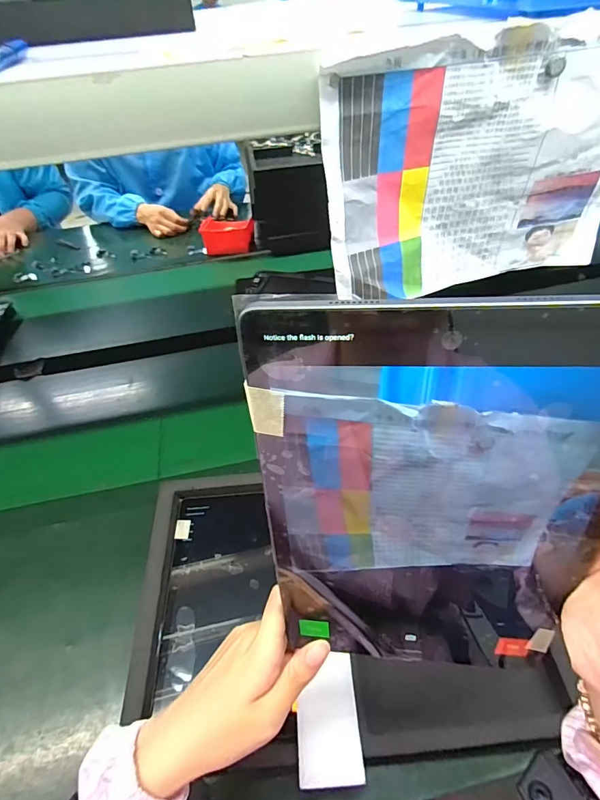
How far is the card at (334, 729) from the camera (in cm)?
36.1
